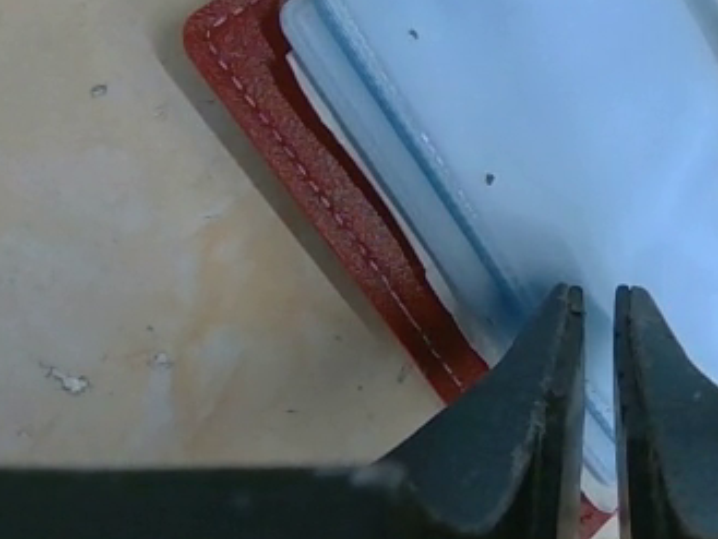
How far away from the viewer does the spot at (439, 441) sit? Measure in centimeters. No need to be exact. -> approximately 9 cm
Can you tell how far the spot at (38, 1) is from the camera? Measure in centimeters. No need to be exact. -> approximately 14 cm
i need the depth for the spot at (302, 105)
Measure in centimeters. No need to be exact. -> approximately 14 cm
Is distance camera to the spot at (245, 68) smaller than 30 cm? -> yes
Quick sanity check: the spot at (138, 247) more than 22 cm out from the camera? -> no
